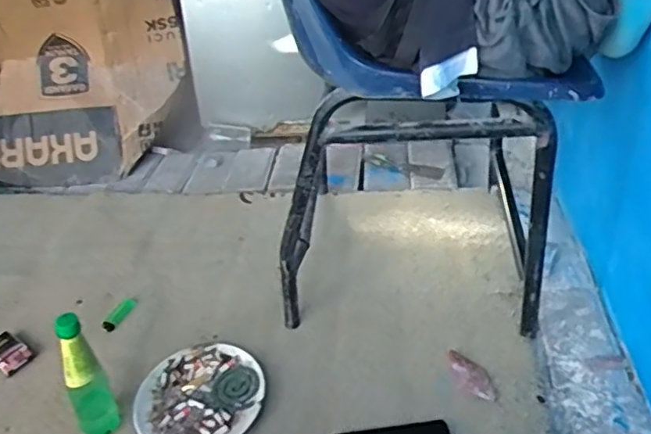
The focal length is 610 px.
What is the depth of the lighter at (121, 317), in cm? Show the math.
Edge pixels: (133, 298), (104, 330)
Physical size ≈ 8.1 cm
Size in pixels = √((133 - 104)² + (330 - 298)²) = 43 px
Depth = focal length × physical size / size in pixels = 610 × 8.1 / 43 = 114.9 cm
